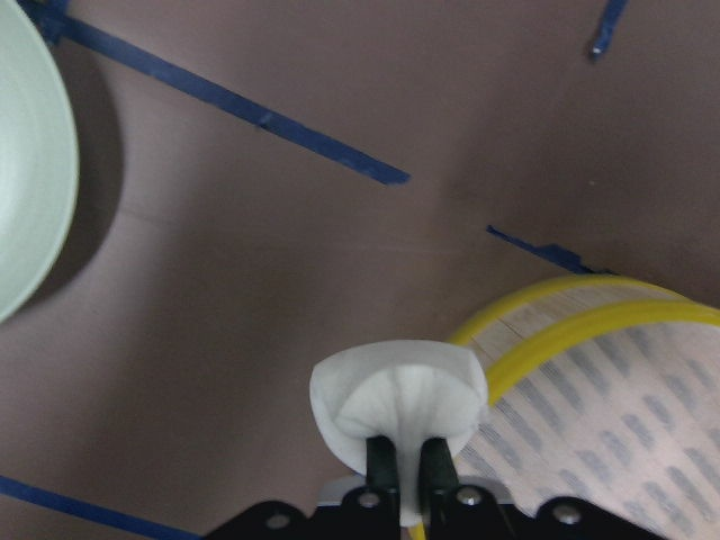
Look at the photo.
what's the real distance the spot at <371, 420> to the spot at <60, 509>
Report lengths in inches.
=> 9.5 inches
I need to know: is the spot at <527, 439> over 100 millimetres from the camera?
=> yes
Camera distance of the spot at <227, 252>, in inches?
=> 10.7 inches
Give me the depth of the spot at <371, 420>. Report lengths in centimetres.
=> 14.8 centimetres
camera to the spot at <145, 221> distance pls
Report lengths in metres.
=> 0.263 metres
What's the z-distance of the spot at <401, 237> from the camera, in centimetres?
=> 28.0 centimetres
